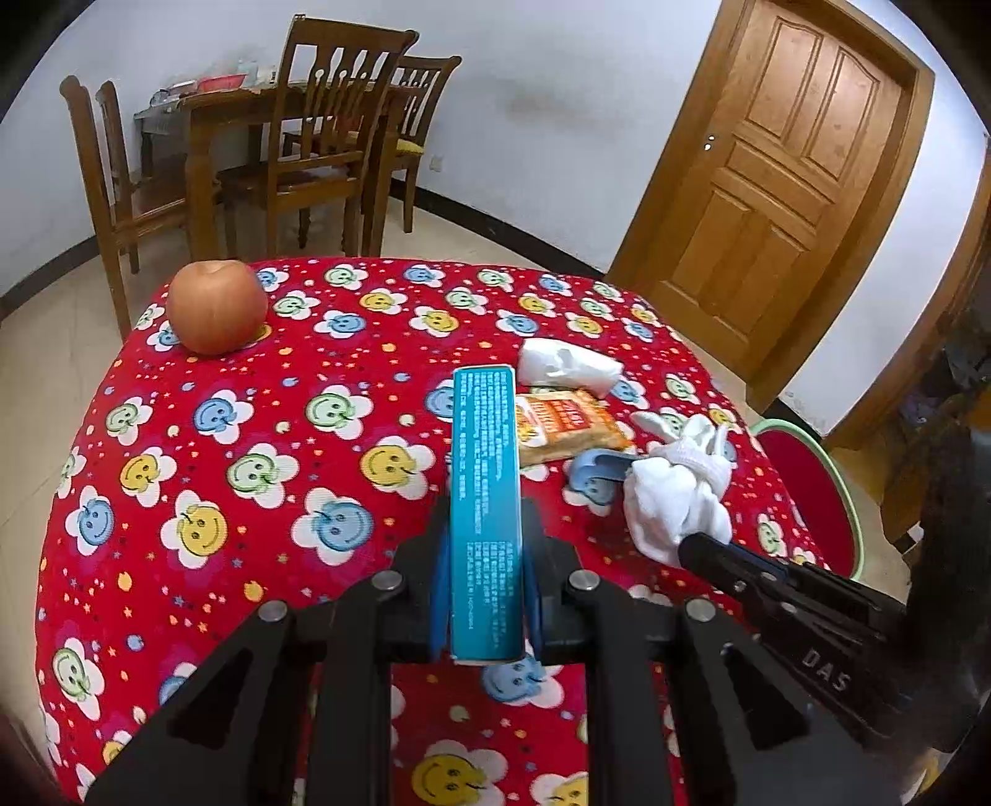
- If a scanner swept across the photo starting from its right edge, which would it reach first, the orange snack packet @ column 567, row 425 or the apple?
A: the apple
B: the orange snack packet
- B
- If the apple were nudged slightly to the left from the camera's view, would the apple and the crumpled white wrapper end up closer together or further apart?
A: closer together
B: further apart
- B
